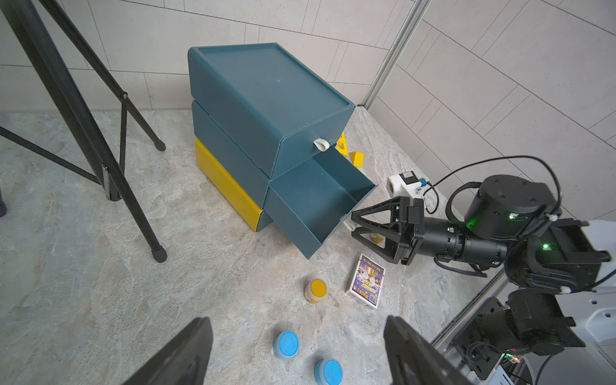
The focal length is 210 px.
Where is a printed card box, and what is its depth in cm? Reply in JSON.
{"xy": [364, 281], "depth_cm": 42.2}
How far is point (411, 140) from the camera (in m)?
0.763
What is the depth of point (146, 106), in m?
0.520
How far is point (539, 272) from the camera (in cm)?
27.2
